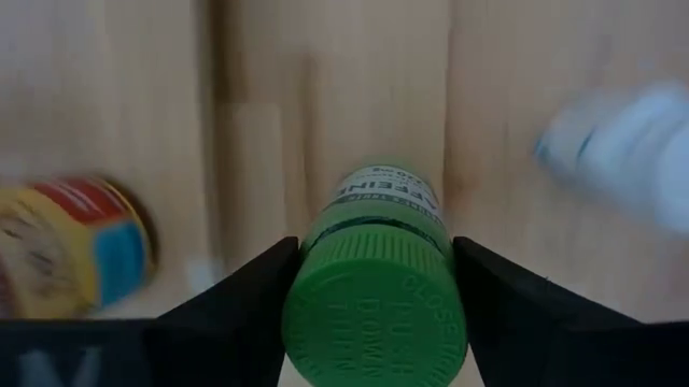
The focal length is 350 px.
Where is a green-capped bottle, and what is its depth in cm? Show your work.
Pixel: (374, 290)
Edges: (296, 276), (453, 276)
Span in pixels = 453 - 296 = 157 px
True span: about 3.7 cm
Depth = focal length * true span / span in pixels = 350 * 3.7 / 157 = 8.2 cm
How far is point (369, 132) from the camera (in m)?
0.20
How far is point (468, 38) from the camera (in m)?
0.18
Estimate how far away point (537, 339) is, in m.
0.07
